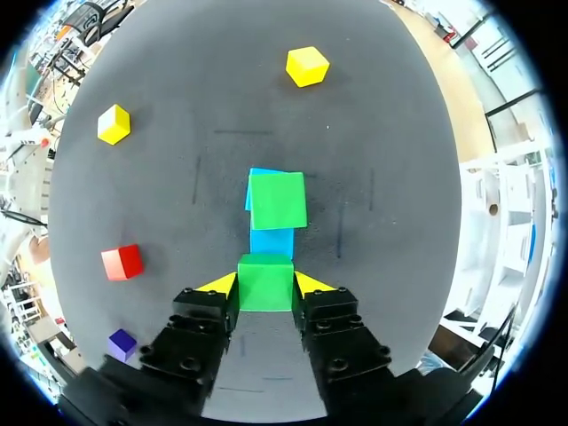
Given the location of the green cube at <277, 194>, the move that brings the square-edged red cube at <122, 261> there in camera terms is 13.6 centimetres to the right, 5.5 centimetres up and 2.5 centimetres back.
The answer for where the square-edged red cube at <122, 261> is vertically in the image relative to the yellow cube at <306, 64> is down.
For the square-edged red cube at <122, 261> to get to the yellow cube at <306, 64>, it must be dragged across the image to the right.
